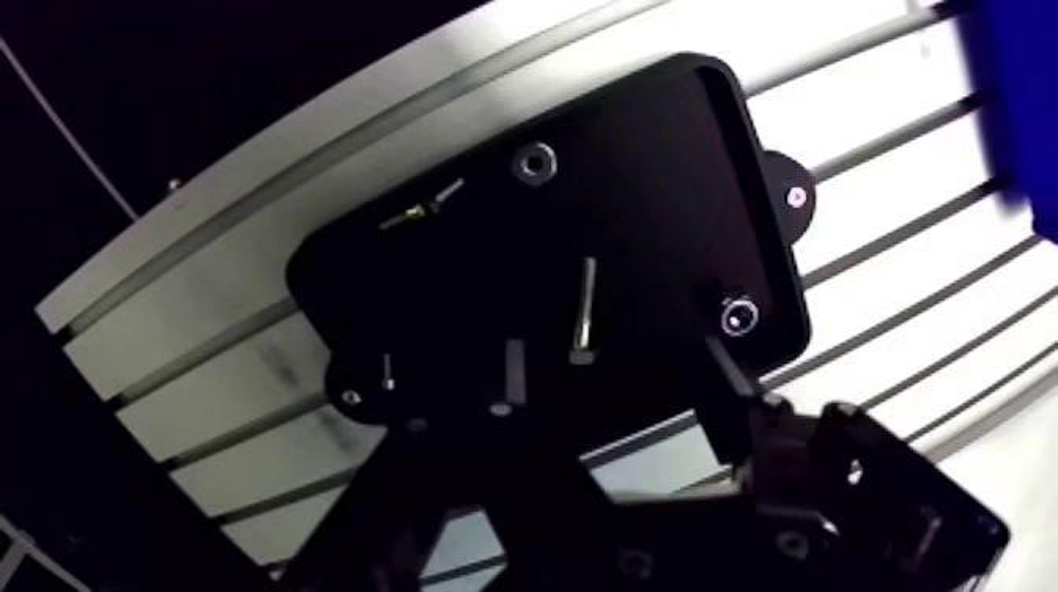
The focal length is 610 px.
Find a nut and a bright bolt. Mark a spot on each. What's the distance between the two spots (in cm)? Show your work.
Nut: pixel (536, 162), depth ≈ 23.5 cm
Bright bolt: pixel (583, 307), depth ≈ 25.4 cm
Gap in the image plane ≈ 6.1 cm
Depth gap = 25.4 - 23.5 = 1.9 cm
Total distance = sqrt(gap in the image plane^2 + depth gap^2) = sqrt(6.1^2 + 1.9^2) = 6.4 cm
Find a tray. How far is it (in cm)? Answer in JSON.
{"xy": [662, 172], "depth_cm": 23.7}
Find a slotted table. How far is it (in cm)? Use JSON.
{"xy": [205, 347], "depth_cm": 28.6}
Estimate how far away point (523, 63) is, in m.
0.22
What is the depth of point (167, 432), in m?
0.30
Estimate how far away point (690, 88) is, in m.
0.22
